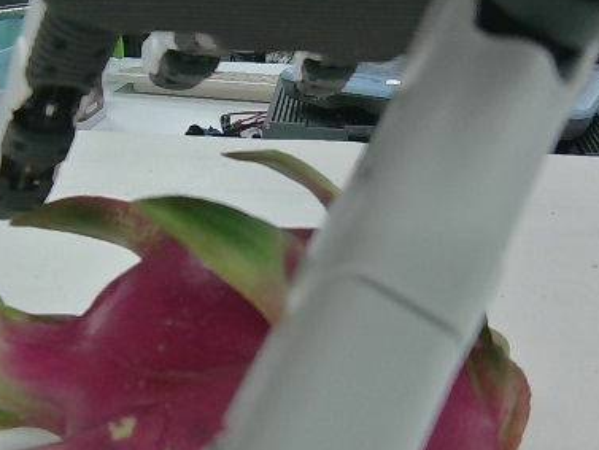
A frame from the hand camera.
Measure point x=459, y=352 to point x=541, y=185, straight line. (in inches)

about 18.8 in

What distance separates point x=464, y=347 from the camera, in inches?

about 2.8 in

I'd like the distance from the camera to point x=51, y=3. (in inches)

about 3.6 in

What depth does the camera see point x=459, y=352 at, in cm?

about 7.1 cm

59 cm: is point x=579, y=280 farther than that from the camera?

nope

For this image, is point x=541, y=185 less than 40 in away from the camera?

yep

